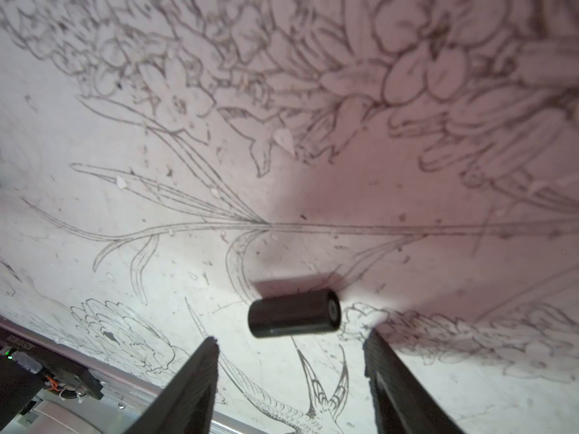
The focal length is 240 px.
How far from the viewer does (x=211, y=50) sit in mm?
57

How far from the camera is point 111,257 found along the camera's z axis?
0.417ft

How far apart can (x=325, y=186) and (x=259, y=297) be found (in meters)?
0.060

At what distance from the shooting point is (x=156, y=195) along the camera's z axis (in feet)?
0.297

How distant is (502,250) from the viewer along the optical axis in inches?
2.41

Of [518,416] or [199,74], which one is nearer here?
[199,74]

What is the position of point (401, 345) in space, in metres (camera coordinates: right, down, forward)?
(0.043, 0.046, 0.093)

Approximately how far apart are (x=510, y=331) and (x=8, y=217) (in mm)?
238

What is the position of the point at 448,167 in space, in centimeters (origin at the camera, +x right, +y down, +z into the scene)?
(3.6, -1.1, 5.5)

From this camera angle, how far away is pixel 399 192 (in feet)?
0.201

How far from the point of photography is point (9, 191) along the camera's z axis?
12.4cm

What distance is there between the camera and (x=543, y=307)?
6.6 cm

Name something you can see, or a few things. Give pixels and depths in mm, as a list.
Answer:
- black cap (294,313): 89 mm

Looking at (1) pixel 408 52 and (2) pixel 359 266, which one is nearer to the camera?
(1) pixel 408 52

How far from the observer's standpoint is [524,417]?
0.307 feet

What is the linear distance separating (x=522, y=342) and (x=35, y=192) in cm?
20.1
